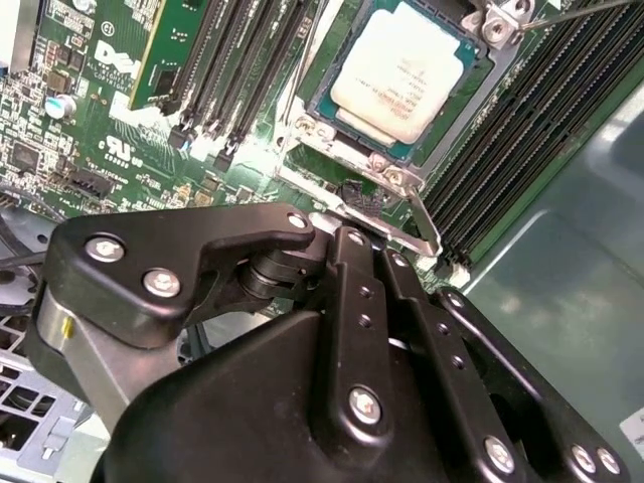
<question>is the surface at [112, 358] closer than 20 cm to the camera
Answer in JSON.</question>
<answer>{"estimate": true}</answer>
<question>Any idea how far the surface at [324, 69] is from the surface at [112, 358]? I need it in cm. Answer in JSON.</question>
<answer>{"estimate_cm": 13.7}</answer>
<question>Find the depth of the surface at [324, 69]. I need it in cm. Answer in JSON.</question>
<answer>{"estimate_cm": 16.3}</answer>
